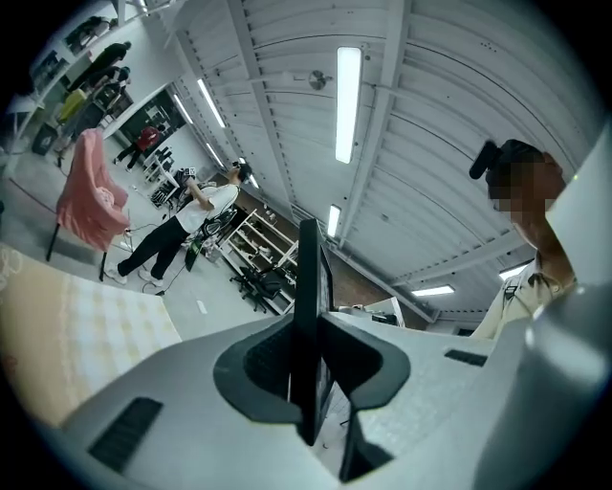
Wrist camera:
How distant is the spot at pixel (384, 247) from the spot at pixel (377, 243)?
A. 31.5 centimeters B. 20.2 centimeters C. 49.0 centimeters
B.
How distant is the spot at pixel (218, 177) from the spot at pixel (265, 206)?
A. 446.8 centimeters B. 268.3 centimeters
B.
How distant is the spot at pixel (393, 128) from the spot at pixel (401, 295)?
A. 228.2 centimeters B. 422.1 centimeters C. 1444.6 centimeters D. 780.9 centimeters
B.
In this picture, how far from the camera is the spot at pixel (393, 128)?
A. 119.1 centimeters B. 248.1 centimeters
A.
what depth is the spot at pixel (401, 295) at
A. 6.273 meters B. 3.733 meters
B.
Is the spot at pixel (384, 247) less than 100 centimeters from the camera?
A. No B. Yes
A.
